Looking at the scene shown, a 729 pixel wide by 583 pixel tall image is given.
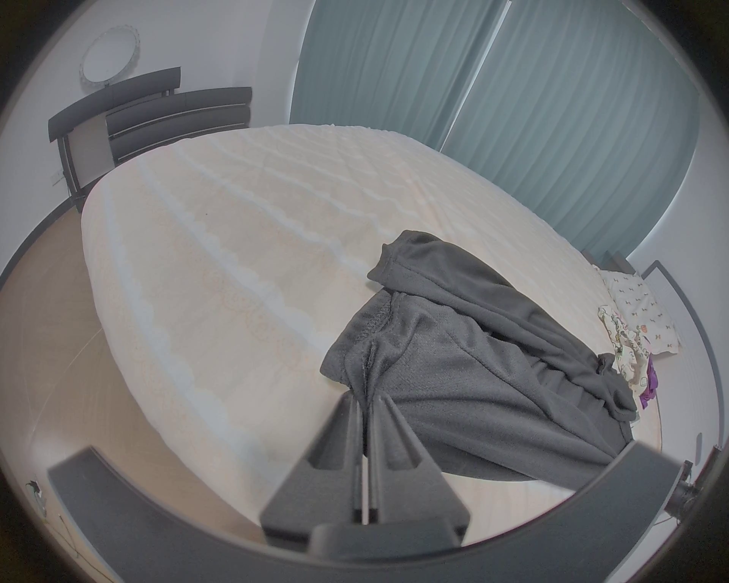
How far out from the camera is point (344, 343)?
0.114 meters

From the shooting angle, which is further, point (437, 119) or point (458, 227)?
point (437, 119)

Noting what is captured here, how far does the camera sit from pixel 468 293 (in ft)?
0.551

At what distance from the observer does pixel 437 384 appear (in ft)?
0.357

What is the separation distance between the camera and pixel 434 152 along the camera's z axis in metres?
0.910

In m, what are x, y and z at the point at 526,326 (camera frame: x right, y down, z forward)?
(0.151, 0.032, 0.150)

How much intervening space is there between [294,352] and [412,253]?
0.131m

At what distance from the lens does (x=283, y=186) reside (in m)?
0.236

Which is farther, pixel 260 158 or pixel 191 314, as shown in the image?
pixel 260 158

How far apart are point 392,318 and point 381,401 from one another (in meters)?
0.067

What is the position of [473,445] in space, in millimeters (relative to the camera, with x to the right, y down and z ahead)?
(67, 94, 92)

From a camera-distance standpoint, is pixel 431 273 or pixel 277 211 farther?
pixel 277 211

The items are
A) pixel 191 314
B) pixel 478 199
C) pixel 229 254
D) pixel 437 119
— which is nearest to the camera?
pixel 191 314

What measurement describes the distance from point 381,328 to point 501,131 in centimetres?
165.5

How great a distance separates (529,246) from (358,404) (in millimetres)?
565

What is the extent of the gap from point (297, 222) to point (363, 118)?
1.744 metres

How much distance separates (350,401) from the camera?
7.8cm

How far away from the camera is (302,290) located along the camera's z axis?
145 mm

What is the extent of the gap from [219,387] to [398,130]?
1789 mm

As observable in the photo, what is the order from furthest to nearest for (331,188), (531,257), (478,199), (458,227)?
(478,199)
(531,257)
(458,227)
(331,188)

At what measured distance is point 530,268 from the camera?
31.9 centimetres

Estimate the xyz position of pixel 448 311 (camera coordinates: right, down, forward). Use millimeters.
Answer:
(66, 15, 146)

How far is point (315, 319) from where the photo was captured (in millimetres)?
133
